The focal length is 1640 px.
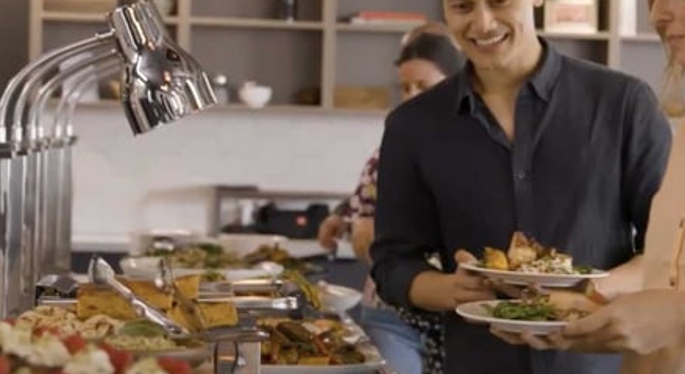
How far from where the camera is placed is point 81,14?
7.35 metres

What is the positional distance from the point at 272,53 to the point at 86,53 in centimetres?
457

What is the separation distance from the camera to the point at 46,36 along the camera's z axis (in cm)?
762

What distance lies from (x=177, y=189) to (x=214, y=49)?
70 cm

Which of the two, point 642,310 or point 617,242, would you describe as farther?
point 617,242

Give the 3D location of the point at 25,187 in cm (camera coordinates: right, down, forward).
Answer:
(-60, 0, 314)

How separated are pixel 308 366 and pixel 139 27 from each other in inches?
25.2

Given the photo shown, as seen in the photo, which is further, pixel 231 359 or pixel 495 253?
pixel 495 253

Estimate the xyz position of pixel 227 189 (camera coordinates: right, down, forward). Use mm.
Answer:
(-539, 11, 7676)

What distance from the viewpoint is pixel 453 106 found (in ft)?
10.0

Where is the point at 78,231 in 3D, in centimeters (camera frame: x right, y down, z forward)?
(-125, 21, 778)

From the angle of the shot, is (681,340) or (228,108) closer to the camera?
(681,340)

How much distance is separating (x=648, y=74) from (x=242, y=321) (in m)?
5.41

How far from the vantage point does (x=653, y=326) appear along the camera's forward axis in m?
2.16

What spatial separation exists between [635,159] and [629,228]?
15 cm

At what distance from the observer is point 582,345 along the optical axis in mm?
2336

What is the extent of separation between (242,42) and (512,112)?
4720 millimetres

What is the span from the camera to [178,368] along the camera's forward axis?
1.48m

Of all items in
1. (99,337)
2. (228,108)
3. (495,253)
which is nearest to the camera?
(99,337)

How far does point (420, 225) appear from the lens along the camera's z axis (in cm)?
313

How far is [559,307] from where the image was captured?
8.29 ft

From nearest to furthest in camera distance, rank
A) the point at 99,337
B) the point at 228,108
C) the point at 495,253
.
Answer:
the point at 99,337 < the point at 495,253 < the point at 228,108

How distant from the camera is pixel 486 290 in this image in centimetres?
280
